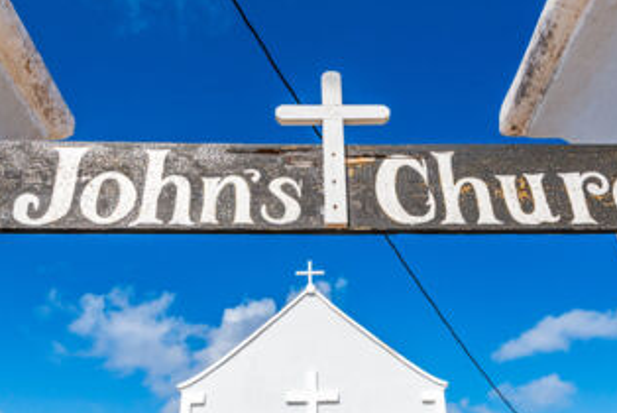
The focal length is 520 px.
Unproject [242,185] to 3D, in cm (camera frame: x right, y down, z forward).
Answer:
(-22, -6, 174)

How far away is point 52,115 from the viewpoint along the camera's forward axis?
128 inches

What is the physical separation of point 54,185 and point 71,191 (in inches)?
2.7

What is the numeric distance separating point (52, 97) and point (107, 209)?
186cm

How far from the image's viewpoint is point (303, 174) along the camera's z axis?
179cm

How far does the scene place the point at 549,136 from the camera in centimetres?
308

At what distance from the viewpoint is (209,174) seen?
5.81 ft

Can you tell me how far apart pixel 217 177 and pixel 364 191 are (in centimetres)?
49

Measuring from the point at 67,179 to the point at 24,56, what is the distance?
1.52 meters

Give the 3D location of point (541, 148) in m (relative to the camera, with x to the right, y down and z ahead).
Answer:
(0.80, -0.19, 1.85)

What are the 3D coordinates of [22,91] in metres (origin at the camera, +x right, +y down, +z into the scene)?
(-1.59, -0.62, 3.01)

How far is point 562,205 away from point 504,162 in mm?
239

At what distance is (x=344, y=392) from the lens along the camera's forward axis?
10339 millimetres

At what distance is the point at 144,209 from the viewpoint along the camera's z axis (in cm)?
169

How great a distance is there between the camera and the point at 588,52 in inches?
104

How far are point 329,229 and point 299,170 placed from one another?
247 mm

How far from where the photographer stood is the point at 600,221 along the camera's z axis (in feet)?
5.52

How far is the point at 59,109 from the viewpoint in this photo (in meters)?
3.29
